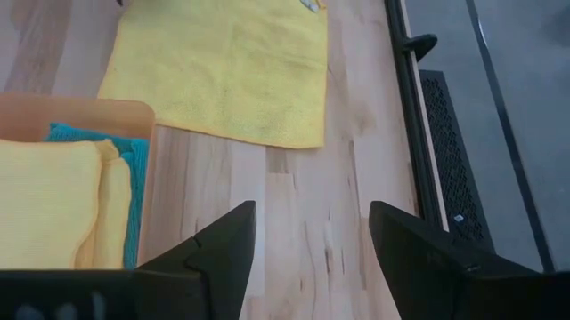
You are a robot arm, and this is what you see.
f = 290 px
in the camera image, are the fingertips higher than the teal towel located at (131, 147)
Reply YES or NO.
NO
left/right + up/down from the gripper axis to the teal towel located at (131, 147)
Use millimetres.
179 millimetres to the left, then 39 millimetres down
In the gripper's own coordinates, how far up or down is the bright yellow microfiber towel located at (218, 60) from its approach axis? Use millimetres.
45 millimetres up
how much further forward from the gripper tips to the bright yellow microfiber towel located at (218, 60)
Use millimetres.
338 millimetres
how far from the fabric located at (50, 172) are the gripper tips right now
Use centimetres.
30.2 centimetres
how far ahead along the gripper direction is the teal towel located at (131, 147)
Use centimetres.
20.0 centimetres
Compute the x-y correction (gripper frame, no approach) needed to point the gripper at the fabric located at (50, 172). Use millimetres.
246 millimetres to the left, then 55 millimetres down
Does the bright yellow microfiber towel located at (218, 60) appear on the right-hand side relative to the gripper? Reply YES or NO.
NO
